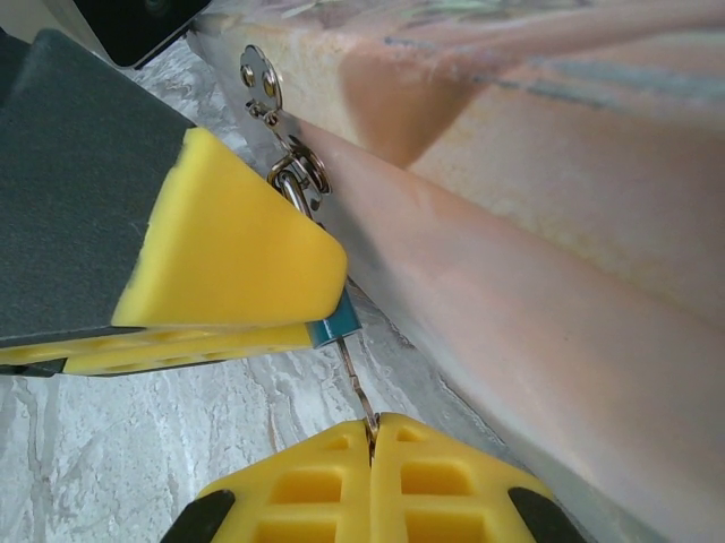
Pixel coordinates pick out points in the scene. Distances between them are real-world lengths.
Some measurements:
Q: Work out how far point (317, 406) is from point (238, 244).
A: 13.7 cm
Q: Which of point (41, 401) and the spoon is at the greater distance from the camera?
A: There isn't a spoon in this view.
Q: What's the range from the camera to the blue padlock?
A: 9.0 cm
